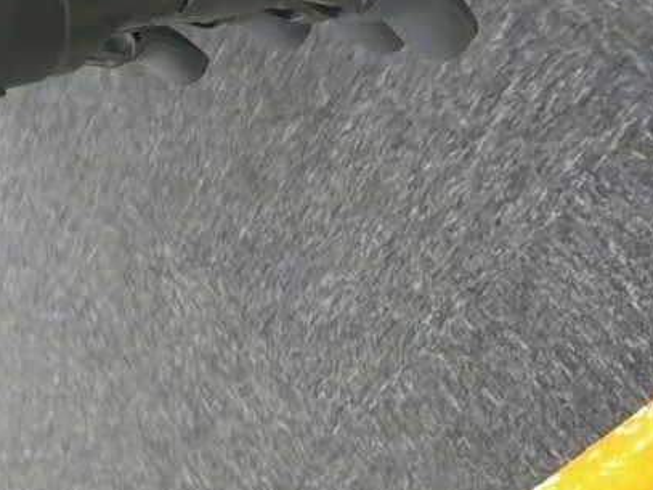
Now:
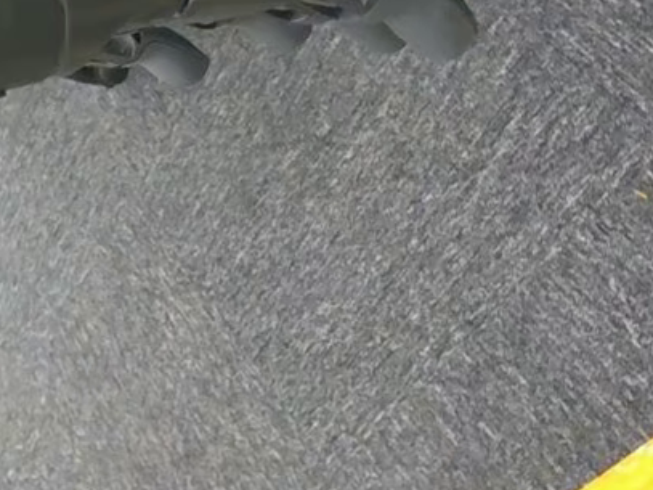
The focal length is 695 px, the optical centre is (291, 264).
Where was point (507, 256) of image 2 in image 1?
[507, 222]
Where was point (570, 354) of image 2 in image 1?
[571, 318]
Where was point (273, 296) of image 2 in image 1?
[277, 269]
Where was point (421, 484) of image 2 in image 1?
[426, 451]
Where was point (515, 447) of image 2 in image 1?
[518, 412]
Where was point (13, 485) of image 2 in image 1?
[30, 464]
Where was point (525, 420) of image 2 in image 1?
[527, 385]
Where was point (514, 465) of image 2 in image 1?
[517, 430]
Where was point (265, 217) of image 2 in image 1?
[267, 191]
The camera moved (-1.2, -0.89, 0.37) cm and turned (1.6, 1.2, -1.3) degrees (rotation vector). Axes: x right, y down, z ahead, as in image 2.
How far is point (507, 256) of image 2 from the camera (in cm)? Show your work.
Same point in image 1: (507, 222)
Lens distortion: small
Without the rotation = (507, 222) rotated by (-1.6, -1.2, 1.3) degrees = (492, 246)
Parallax in x = 492 - 507 = -15 px
Pixels from centre = 492 - 291 = 201 px
Depth = (focal length · move right - pixels from centre · move ahead) / parallax = (695 · (-1.2) - 201 · 0.37) / (-15) = (-834 - 74.37) / (-15) = -908.37 / (-15) = 60.6 cm
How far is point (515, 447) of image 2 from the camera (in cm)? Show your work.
Same point in image 1: (518, 412)
Lens distortion: small
Without the rotation = (518, 412) rotated by (-1.6, -1.2, 1.3) degrees = (500, 436)
Parallax in x = 500 - 515 = -15 px
Pixels from centre = 500 - 291 = 209 px
Depth = (focal length · move right - pixels from centre · move ahead) / parallax = (695 · (-1.2) - 209 · 0.37) / (-15) = (-834 - 77.33) / (-15) = -911.33 / (-15) = 60.8 cm
